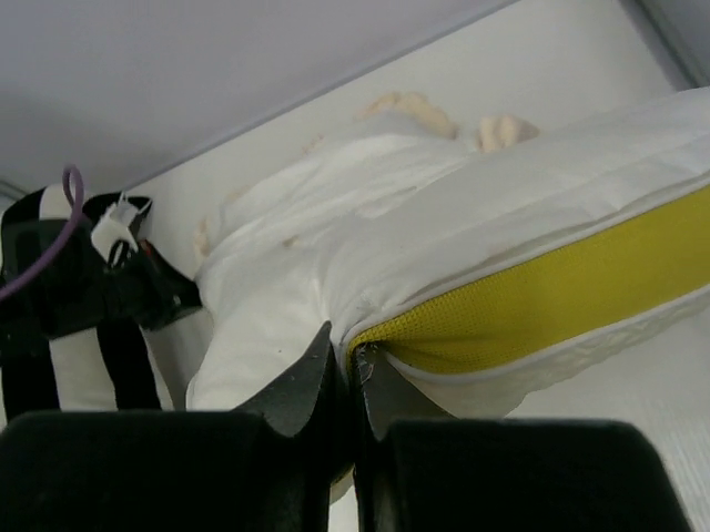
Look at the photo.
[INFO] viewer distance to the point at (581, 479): 1.2 inches.
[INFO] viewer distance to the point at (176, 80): 29.3 inches.
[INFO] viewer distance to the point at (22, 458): 1.3 inches.
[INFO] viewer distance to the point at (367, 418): 2.9 inches.
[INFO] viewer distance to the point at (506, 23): 25.4 inches.
